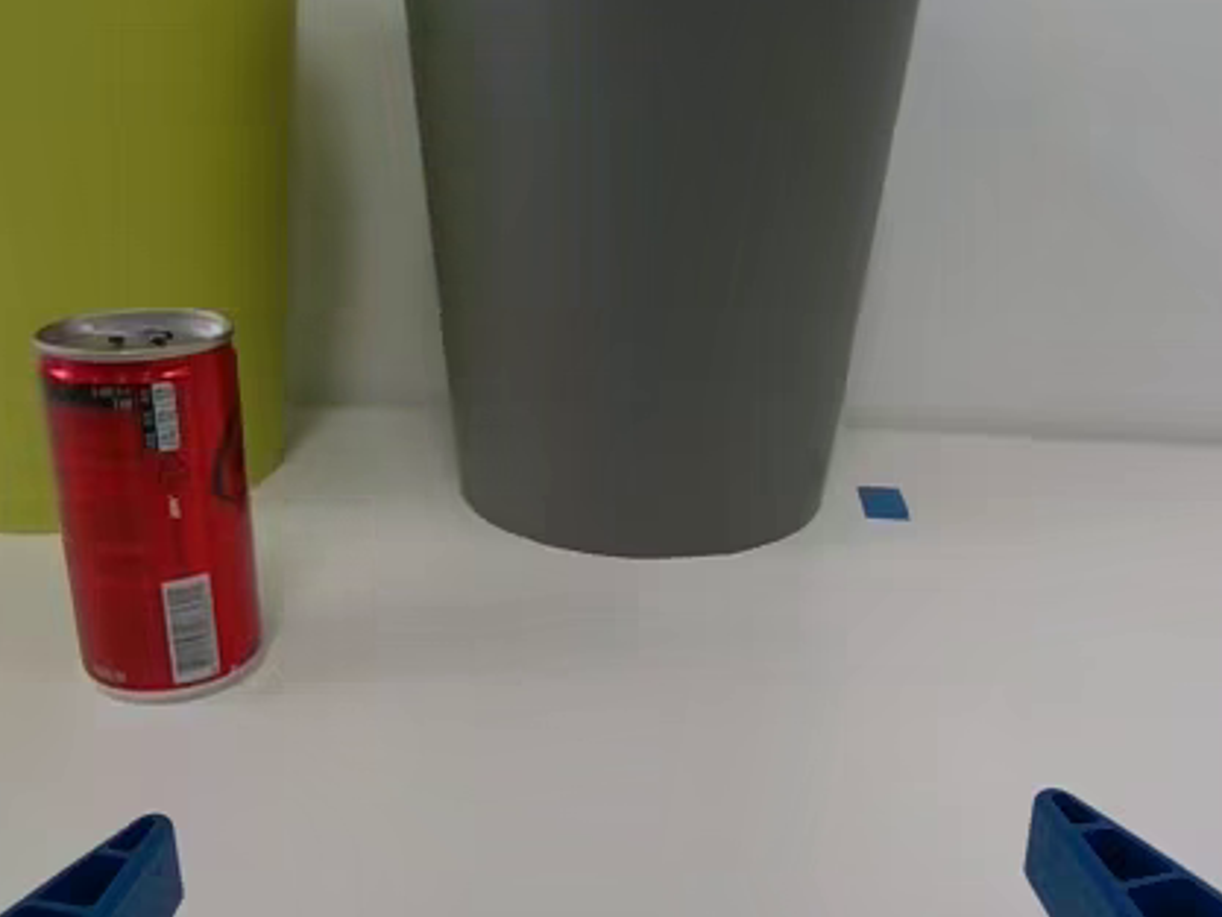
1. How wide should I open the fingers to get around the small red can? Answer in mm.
49 millimeters.
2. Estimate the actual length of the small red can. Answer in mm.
112 millimeters.
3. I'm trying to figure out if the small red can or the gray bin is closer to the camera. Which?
The small red can.
